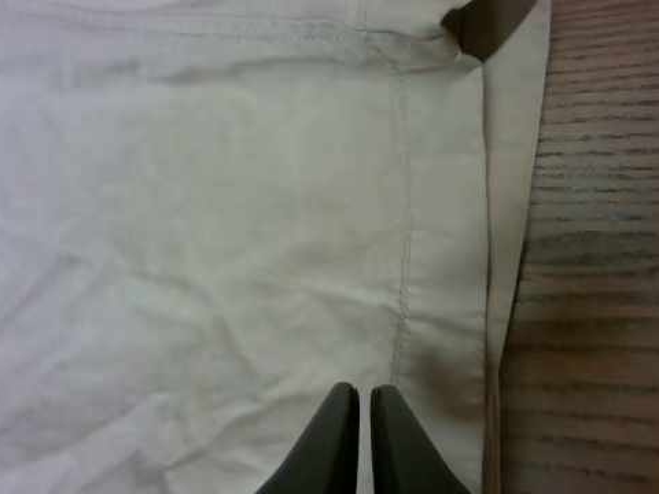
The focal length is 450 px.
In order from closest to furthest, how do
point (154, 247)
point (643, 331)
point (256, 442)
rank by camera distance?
1. point (643, 331)
2. point (256, 442)
3. point (154, 247)

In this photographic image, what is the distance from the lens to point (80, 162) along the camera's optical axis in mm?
225

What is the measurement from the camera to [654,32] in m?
0.13

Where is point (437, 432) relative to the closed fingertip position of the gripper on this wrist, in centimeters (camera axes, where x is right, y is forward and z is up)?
(3.1, 6.1, -3.2)

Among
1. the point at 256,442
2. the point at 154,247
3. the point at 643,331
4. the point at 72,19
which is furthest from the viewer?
the point at 72,19

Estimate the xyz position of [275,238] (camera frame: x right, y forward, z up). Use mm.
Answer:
(-22, 183, 4)

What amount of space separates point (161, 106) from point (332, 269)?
112mm

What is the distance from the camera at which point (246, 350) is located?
7.31 inches

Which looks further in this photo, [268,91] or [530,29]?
[268,91]

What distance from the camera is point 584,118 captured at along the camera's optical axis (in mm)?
139

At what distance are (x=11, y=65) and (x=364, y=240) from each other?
0.22 m

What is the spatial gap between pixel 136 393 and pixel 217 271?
6.9 centimetres

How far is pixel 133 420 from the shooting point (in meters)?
0.21

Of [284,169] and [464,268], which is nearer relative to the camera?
[464,268]

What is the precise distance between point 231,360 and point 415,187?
0.10 meters

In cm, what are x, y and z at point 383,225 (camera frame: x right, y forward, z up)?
(2.1, 16.6, 0.8)

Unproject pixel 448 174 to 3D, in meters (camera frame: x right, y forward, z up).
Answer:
(0.043, 0.157, 0.026)

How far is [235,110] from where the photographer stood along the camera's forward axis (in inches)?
7.58

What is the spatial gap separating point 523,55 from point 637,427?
0.414ft

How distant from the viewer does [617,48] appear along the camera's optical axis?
135mm

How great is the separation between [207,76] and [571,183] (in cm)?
15.4

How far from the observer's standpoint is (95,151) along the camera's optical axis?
22.1 cm

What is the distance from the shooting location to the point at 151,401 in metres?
0.20

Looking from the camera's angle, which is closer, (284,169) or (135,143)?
(284,169)

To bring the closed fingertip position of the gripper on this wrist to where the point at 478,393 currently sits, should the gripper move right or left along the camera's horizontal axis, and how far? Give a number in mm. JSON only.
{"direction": "right", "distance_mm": 45}

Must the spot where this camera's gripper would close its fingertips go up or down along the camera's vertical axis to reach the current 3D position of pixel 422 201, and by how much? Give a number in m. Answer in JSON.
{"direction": "up", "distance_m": 0.051}

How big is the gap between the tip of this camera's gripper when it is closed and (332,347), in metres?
0.08
